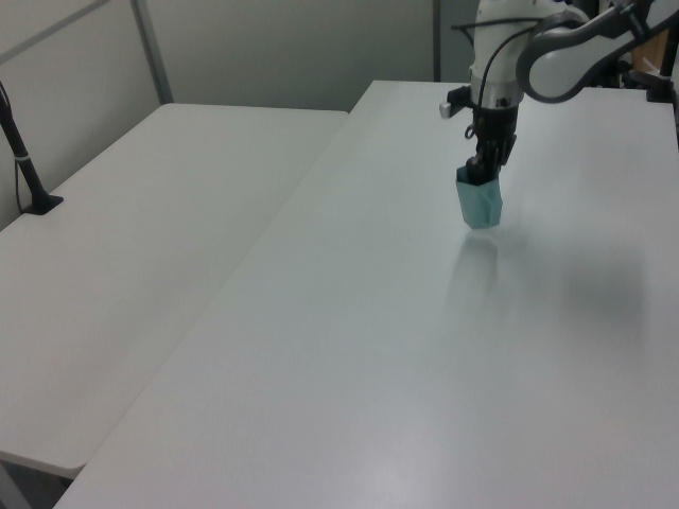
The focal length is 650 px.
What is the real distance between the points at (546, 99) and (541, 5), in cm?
14.9
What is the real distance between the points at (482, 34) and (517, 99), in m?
0.12
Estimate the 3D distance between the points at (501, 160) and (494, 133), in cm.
9.2
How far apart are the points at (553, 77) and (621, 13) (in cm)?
11.5
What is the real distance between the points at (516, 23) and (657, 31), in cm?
20.1
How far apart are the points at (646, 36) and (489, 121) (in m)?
0.28
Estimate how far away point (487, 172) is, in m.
1.16
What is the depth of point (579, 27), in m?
0.95
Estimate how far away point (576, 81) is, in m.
0.91
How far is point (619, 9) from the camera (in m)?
0.86
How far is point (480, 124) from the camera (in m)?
1.11
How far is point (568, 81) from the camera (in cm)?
91.3
